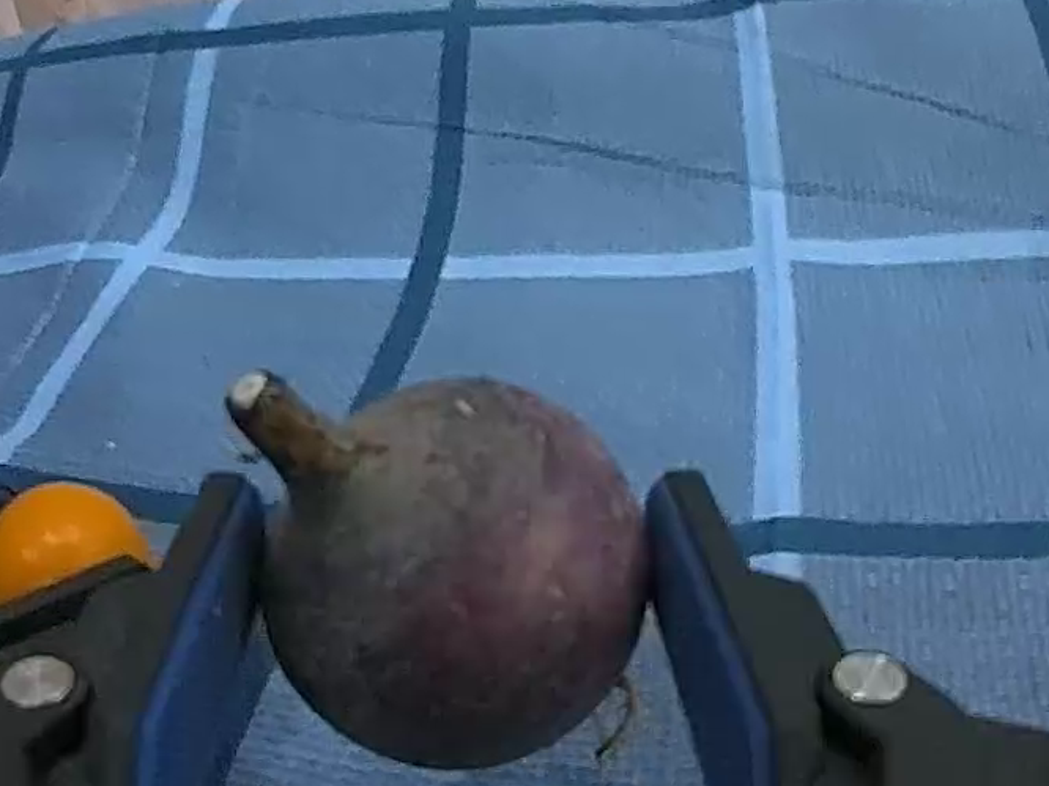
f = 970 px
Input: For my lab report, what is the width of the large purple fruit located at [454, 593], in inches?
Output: 1.8
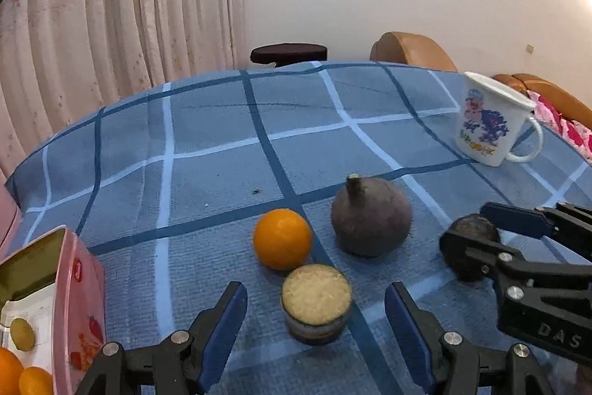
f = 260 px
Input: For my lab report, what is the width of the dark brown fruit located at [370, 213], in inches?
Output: 1.9
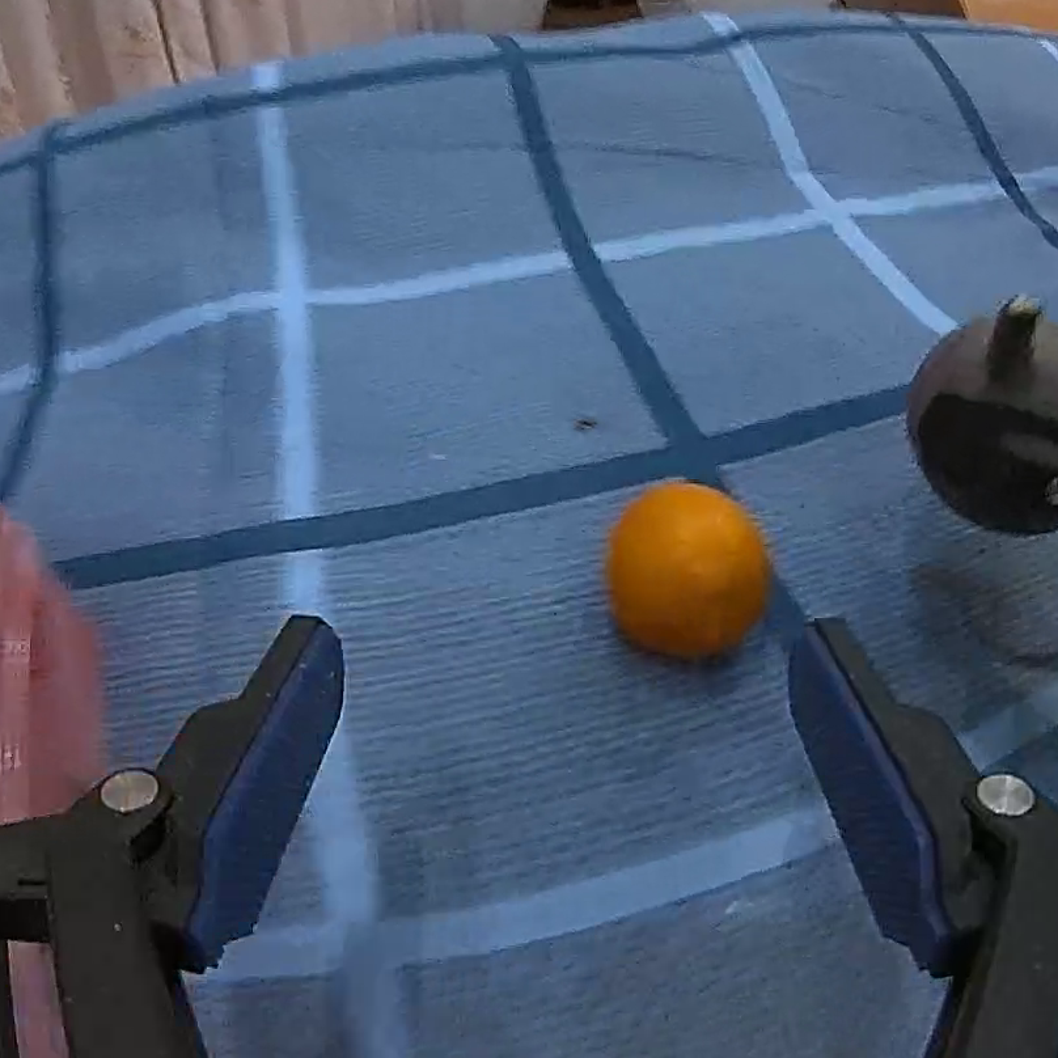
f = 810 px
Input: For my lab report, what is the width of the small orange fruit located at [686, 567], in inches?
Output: 1.3
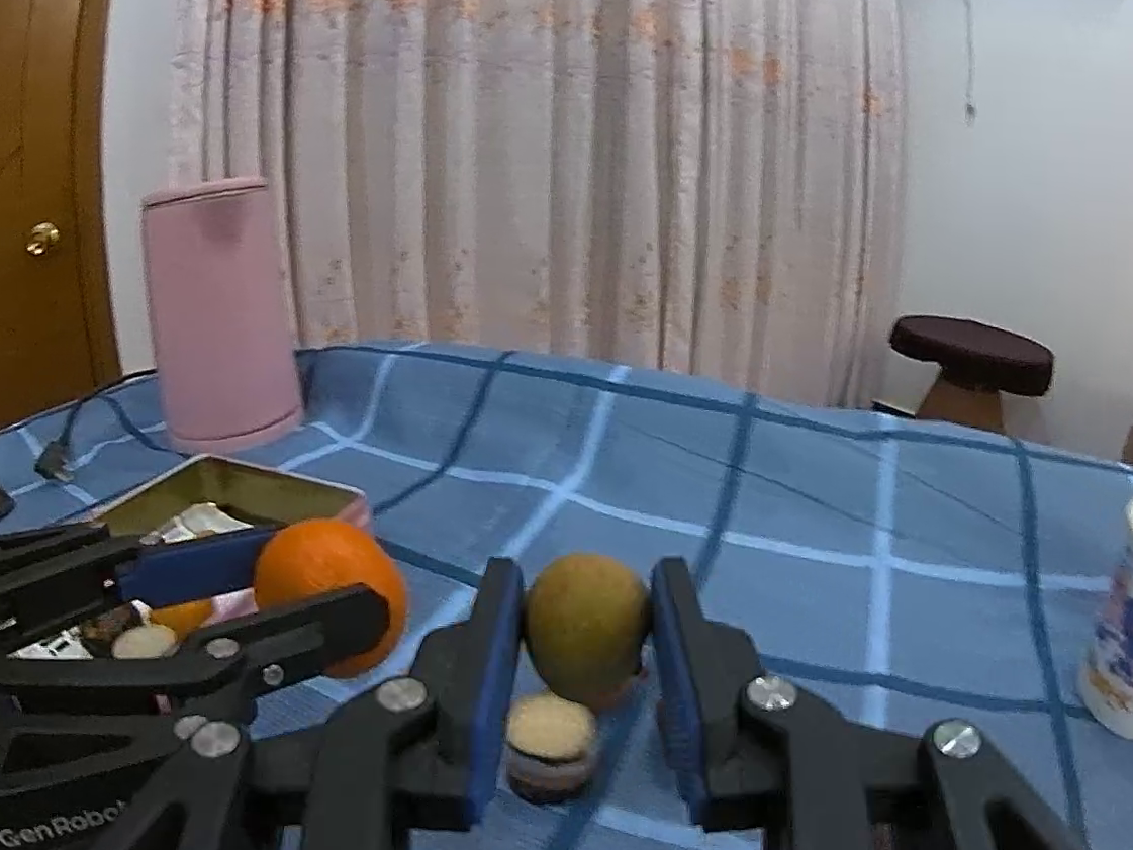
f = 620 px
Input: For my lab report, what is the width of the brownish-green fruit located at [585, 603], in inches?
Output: 0.8
